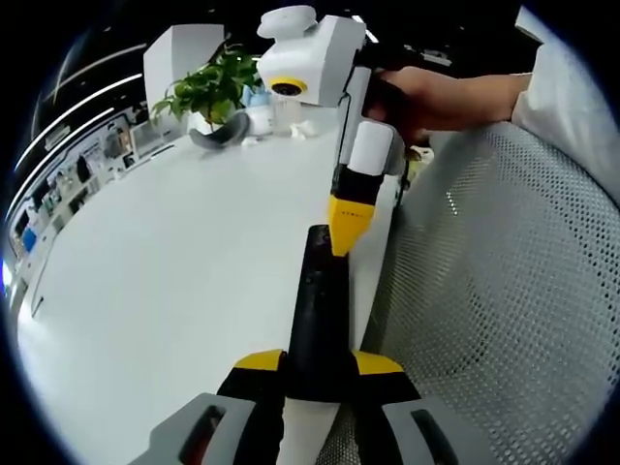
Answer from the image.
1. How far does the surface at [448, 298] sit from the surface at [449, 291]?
Approx. 0.2 inches
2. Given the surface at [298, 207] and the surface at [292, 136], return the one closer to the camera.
The surface at [298, 207]
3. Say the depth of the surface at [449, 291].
Approx. 4.6 inches
